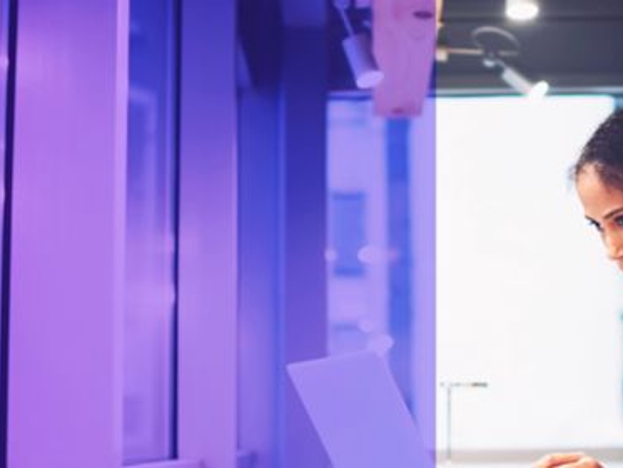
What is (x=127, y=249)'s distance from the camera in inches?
90.8

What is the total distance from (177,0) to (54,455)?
1.83m

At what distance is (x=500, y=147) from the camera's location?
5578 millimetres

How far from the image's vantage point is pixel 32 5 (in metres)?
1.56

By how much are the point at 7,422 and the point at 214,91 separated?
5.52ft

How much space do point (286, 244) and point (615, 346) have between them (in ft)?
7.33

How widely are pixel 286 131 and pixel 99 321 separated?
8.73 feet

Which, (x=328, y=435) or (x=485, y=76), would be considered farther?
(x=485, y=76)

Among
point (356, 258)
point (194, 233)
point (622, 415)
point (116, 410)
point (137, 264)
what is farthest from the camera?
point (622, 415)

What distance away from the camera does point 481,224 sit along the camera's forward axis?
558 cm

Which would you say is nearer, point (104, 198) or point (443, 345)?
point (104, 198)

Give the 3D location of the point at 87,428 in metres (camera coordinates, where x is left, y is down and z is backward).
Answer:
(0.31, 0.27, -1.49)

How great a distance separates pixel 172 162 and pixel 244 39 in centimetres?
69

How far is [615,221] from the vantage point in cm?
179

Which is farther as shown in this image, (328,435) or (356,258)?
(356,258)

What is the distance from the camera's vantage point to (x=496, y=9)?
18.4 ft

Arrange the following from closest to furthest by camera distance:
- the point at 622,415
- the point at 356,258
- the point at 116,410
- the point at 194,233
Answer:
the point at 116,410, the point at 194,233, the point at 356,258, the point at 622,415

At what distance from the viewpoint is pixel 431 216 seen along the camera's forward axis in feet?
14.6

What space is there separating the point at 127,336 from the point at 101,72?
3.19 feet

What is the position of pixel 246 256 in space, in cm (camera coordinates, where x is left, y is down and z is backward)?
(24, 8, -401)

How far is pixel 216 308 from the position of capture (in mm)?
3045

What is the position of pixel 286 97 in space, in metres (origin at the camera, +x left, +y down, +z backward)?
(0.09, -0.52, -4.13)

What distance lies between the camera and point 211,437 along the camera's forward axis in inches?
116
